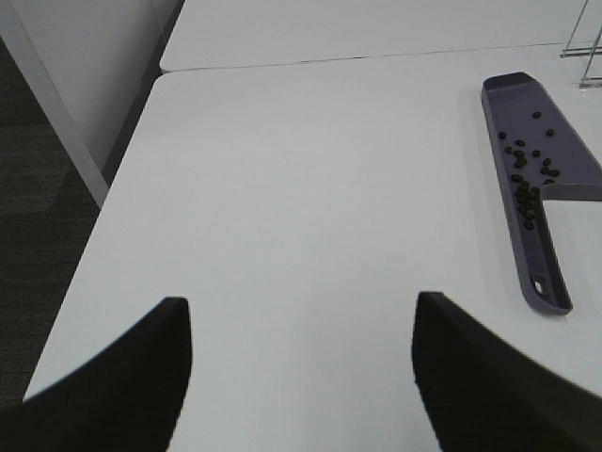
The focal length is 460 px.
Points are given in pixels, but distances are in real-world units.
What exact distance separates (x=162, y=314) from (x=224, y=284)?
33.2 centimetres

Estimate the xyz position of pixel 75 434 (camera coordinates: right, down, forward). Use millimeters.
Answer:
(-31, 31, 64)

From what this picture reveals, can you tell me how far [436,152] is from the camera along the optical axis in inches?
20.67

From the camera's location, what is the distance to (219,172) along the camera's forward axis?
0.53m

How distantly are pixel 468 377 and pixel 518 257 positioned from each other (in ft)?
1.18

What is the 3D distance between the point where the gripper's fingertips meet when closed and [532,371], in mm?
56

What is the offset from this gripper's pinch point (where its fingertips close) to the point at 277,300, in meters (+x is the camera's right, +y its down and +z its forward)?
(-0.019, 0.053, 0.292)

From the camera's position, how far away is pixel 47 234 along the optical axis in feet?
5.17

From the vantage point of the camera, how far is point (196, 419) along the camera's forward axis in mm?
350

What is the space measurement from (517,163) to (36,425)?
0.51 metres

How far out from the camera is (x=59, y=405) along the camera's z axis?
72 mm

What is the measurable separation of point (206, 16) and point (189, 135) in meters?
0.33

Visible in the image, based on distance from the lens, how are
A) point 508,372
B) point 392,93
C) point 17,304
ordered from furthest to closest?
point 17,304
point 392,93
point 508,372

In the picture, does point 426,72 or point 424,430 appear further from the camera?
point 426,72

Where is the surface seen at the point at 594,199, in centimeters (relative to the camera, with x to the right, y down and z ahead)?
(29.2, -0.6, 46.4)

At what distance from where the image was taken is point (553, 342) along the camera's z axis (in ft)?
1.21

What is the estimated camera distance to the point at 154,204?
0.51 m

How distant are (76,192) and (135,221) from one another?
4.467 feet

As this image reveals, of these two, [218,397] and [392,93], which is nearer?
[218,397]

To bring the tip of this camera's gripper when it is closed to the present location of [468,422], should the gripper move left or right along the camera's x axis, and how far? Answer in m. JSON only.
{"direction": "right", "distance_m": 0.032}

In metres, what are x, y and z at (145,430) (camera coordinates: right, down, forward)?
(-0.029, 0.043, 0.089)

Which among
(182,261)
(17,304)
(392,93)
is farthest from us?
(17,304)

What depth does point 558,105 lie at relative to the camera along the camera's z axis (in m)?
0.56

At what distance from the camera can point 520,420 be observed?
7.0cm

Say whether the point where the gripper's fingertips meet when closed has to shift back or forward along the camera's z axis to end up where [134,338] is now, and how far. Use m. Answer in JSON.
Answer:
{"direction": "back", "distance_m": 0.027}

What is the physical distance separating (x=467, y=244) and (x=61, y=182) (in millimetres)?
1675

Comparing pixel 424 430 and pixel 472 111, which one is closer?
pixel 424 430
